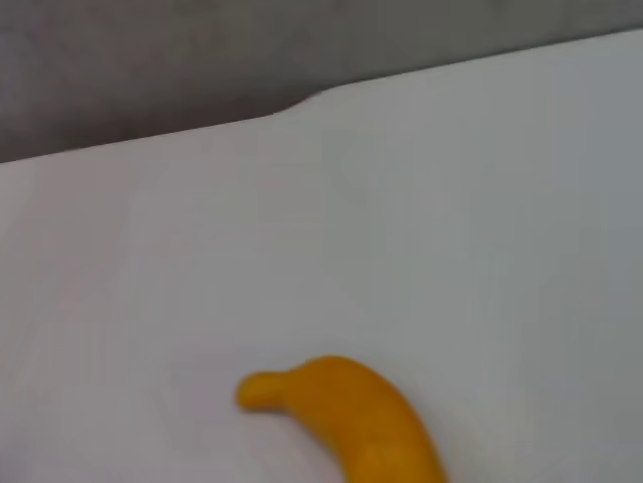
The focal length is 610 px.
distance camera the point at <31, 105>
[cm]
Approximately 52.5 centimeters

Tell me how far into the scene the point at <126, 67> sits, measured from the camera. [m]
Approximately 0.489 meters

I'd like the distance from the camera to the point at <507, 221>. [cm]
Approximately 34.4 centimeters

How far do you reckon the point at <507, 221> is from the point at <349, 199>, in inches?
Approximately 3.9 inches

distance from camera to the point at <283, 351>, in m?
Approximately 0.315 meters

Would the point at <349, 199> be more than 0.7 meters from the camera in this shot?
Nope

